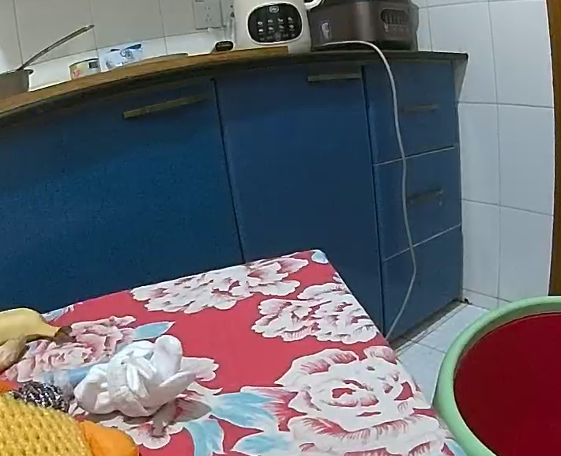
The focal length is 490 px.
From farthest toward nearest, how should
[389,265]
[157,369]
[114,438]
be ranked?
[389,265]
[157,369]
[114,438]

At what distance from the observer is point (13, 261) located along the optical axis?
0.646m

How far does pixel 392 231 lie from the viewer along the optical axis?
118.8 centimetres

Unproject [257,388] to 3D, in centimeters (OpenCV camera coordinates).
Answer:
(-1.5, 10.2, 29.8)

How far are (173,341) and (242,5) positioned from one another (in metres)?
0.951

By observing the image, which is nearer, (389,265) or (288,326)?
(288,326)

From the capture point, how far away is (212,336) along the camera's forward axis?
0.376 meters

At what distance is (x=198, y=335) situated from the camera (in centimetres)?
38.3

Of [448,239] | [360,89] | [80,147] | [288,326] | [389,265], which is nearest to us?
[288,326]

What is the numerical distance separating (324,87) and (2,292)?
711mm

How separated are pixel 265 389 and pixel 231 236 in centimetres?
60.9

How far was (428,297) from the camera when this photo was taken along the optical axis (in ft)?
4.377

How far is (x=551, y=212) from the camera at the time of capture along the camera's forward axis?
118.5 cm

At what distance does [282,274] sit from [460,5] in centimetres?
112.7

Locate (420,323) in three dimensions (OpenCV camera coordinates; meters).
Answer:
(0.402, 0.267, 1.333)

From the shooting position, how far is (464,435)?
241 mm

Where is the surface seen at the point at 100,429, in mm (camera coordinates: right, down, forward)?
(-103, 107, 241)

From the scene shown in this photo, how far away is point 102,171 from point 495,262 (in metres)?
1.136

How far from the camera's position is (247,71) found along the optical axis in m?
0.865

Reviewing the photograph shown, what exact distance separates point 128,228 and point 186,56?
0.979 ft

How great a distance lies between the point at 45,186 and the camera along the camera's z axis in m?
0.668

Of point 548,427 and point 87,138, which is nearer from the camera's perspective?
point 548,427

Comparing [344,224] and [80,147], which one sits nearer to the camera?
[80,147]
